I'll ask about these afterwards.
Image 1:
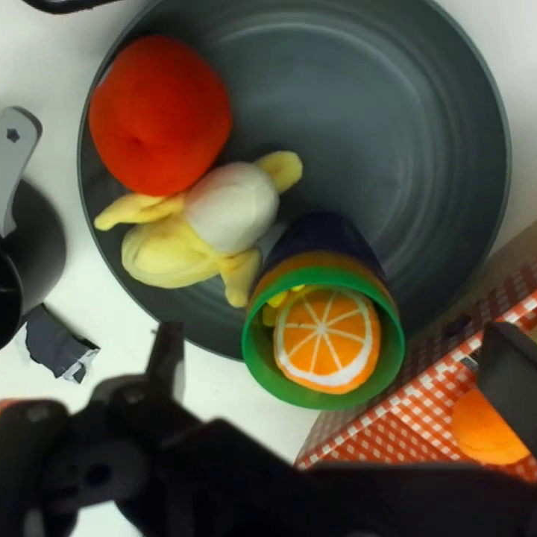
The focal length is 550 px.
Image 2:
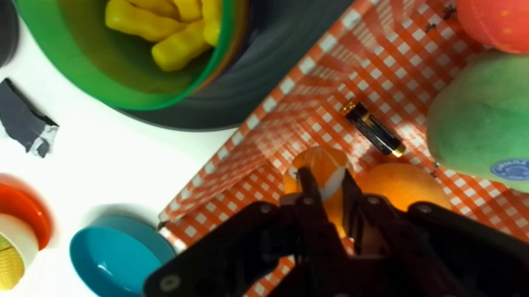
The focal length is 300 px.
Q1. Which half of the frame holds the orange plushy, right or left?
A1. right

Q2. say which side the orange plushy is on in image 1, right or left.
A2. left

